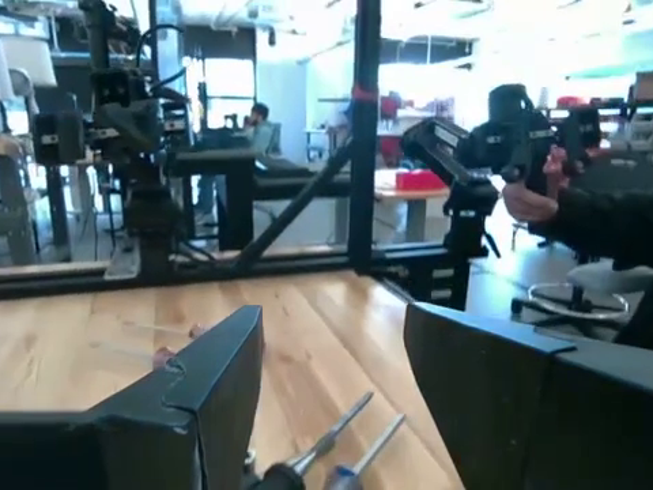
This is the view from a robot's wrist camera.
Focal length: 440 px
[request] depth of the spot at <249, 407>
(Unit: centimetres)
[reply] 8.9 centimetres from the camera.
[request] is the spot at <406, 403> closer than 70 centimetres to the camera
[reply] Yes.
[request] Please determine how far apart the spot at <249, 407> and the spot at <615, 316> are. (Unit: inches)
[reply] 106.3 inches or so.
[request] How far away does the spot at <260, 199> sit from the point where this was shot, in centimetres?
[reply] I'd say 129.9 centimetres.
